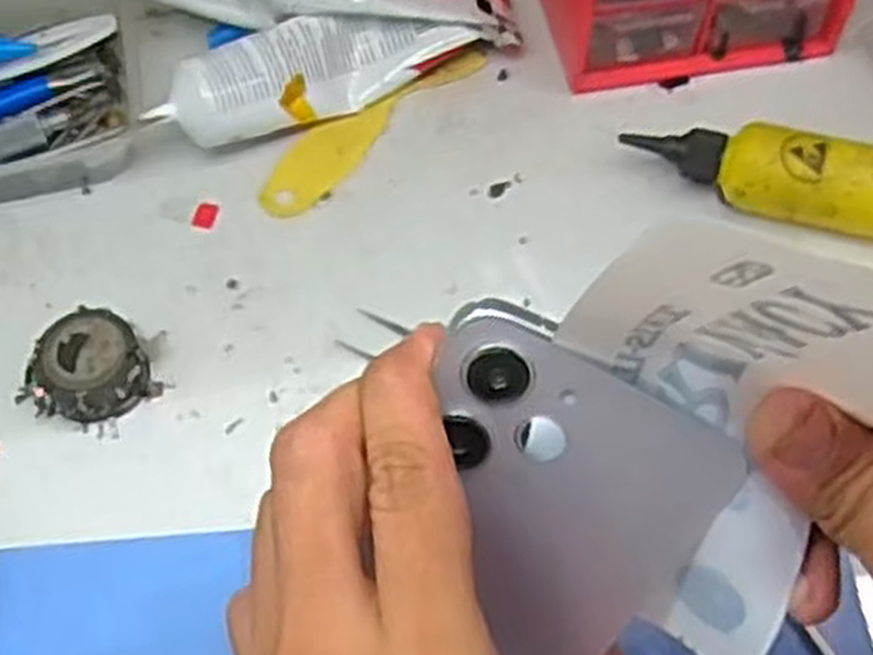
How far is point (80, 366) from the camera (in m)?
0.404
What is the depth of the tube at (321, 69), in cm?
47.7
